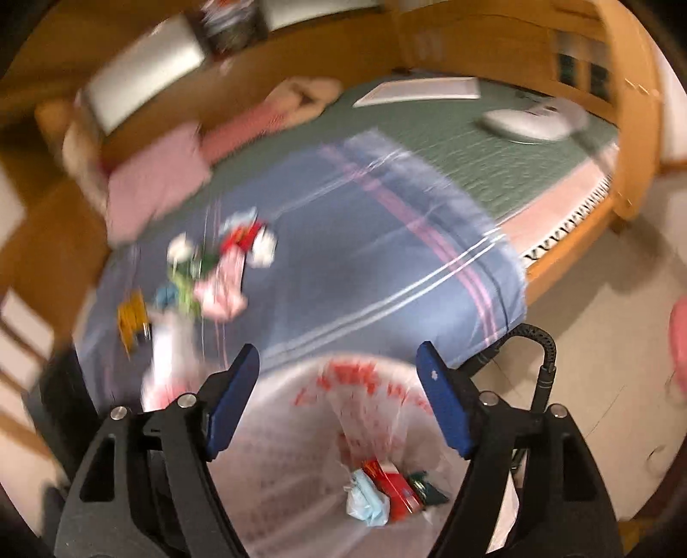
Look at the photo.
What distance separates the surface at column 151, row 241 from the camera? I need it in centimetres. Reply in plain English.
=> Along the camera's viewing axis, the surface at column 151, row 241 is 72.4 centimeters out.
Which has the larger depth value, the surface at column 315, row 158 or the surface at column 183, row 77? Reply in plain English.
=> Between the surface at column 315, row 158 and the surface at column 183, row 77, the more distant from the lens is the surface at column 183, row 77.
How far is the surface at column 515, row 385 from where the picture was taken? I need it in centimetres. Reply in plain English.
=> Relative to the camera, the surface at column 515, row 385 sits at a depth of 48.2 centimeters.
